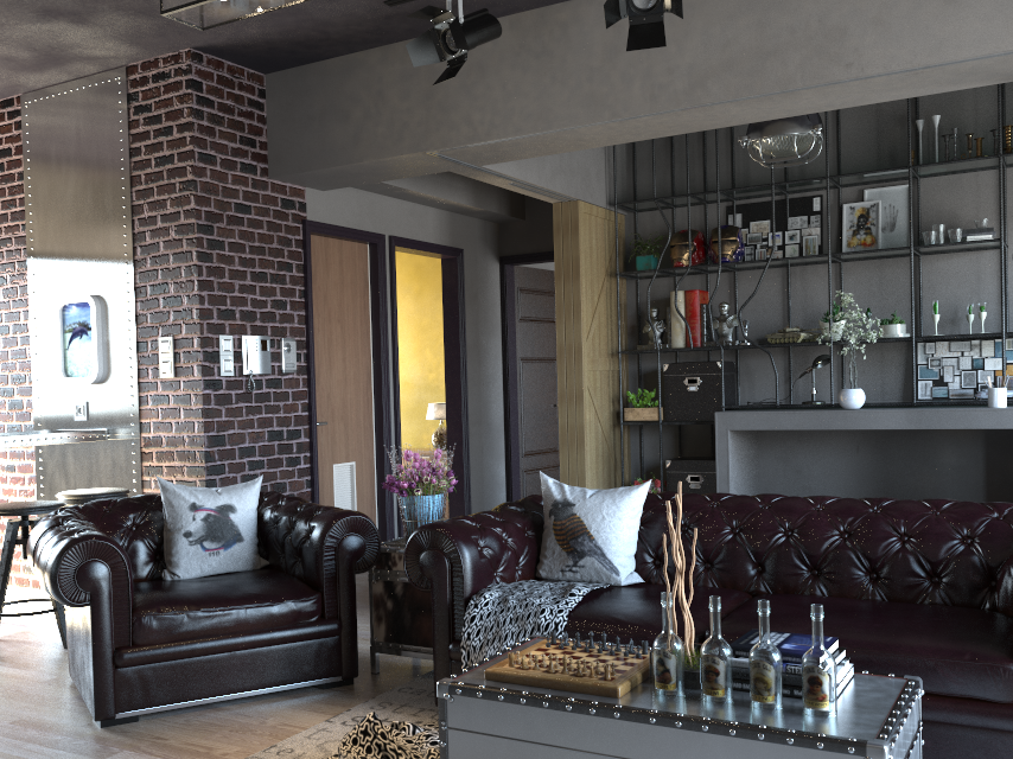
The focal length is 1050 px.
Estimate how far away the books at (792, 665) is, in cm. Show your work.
Opposite edges: (734, 667), (846, 655)
True size: about 32.4 cm
Apparent size = sqrt((846 - 734)^2 + (667 - 655)^2) = 113 px
Depth = focal length * true size / apparent size = 1050 * 32.4 / 113 = 301.1 cm
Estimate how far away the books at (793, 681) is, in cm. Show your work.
Opposite edges: (732, 683), (853, 677)
True size: about 35.0 cm
Apparent size = sqrt((853 - 732)^2 + (683 - 677)^2) = 121 px
Depth = focal length * true size / apparent size = 1050 * 35.0 / 121 = 303.7 cm
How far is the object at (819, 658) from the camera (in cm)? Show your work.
Opposite edges: (818, 603), (818, 712)
True size: about 28.5 cm
Apparent size = 712 - 603 = 109 px
Depth = focal length * true size / apparent size = 1050 * 28.5 / 109 = 274.5 cm
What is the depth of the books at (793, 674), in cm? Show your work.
Opposite edges: (732, 673), (854, 673)
True size: about 35.0 cm
Apparent size = 854 - 732 = 122 px
Depth = focal length * true size / apparent size = 1050 * 35.0 / 122 = 301.2 cm
